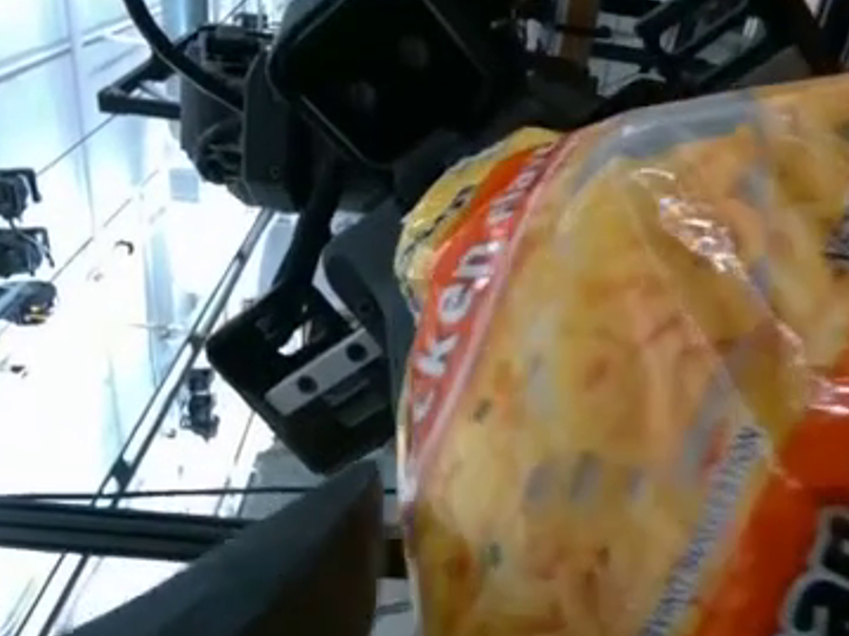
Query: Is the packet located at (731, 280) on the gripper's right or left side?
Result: Right, that's it.
